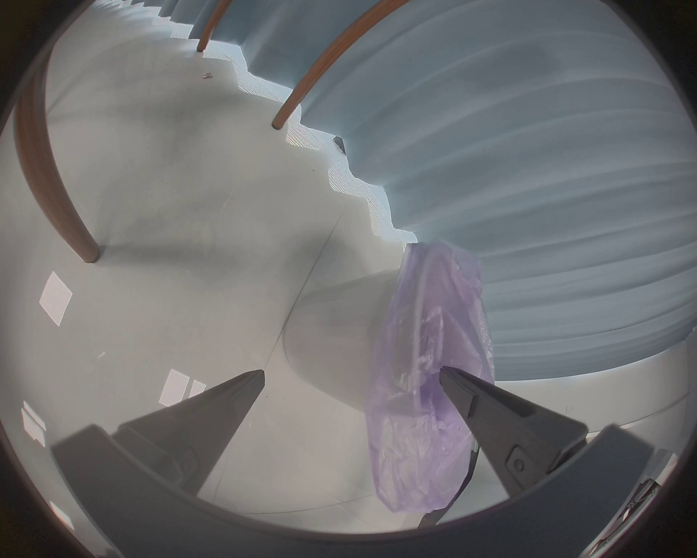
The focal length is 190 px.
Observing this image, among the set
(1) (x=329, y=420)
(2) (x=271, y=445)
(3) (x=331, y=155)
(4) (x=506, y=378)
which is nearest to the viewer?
(2) (x=271, y=445)

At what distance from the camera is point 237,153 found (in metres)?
0.279

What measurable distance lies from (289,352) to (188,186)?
306 millimetres

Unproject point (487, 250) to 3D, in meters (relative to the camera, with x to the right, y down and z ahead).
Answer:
(0.436, -0.086, 0.499)

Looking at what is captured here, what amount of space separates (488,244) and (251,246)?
2.062 feet

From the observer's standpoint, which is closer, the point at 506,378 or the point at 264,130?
the point at 264,130

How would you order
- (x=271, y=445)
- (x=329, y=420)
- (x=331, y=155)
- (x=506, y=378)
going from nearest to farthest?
1. (x=271, y=445)
2. (x=329, y=420)
3. (x=331, y=155)
4. (x=506, y=378)

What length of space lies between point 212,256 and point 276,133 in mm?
318

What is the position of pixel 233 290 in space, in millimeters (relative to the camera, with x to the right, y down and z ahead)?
(-167, 18, 251)

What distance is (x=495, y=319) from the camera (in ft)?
2.469

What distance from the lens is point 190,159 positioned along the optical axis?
21.8cm

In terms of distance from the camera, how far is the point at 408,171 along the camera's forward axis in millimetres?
446

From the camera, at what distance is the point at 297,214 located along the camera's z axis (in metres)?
0.357

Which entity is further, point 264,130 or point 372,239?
point 372,239

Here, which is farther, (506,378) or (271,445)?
(506,378)

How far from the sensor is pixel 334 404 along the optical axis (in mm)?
335

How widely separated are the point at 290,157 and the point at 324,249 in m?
0.224

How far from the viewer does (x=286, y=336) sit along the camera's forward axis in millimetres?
285

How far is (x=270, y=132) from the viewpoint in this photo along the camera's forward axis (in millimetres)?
336

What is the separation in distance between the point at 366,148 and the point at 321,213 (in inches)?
7.83

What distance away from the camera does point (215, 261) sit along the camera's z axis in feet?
0.782

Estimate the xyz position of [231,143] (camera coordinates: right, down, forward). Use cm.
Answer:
(-21.8, -25.3, 27.1)

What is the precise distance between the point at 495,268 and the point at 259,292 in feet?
2.354
